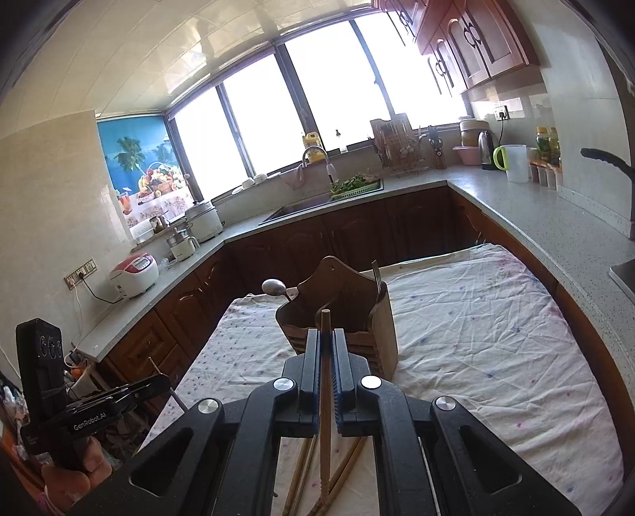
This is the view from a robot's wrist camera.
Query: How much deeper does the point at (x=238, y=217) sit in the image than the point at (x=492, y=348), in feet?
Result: The difference in camera distance, the point at (x=238, y=217) minus the point at (x=492, y=348), is 5.8 feet.
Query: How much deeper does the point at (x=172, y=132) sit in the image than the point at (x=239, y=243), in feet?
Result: The difference in camera distance, the point at (x=172, y=132) minus the point at (x=239, y=243), is 1.1 feet.
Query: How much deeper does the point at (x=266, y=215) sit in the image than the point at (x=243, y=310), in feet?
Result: The difference in camera distance, the point at (x=266, y=215) minus the point at (x=243, y=310), is 3.6 feet.
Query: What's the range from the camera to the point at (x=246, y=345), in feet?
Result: The camera's distance to the point at (x=246, y=345) comes out to 1.7 feet.
